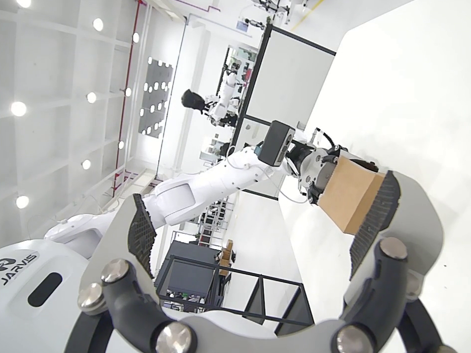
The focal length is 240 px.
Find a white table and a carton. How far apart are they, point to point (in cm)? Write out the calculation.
White table: at (459, 76), depth ~ 27.6 cm
Carton: at (347, 197), depth ~ 30.0 cm
Gap in the image plane ~ 20.4 cm
Depth gap = 30.0 - 27.6 = 2.4 cm
Distance = sqrt(gap in the image plane**2 + depth gap**2) = sqrt(20.4**2 + 2.4**2) = 20.5 cm
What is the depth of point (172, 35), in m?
5.725
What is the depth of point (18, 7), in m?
3.181
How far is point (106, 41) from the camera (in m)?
4.959
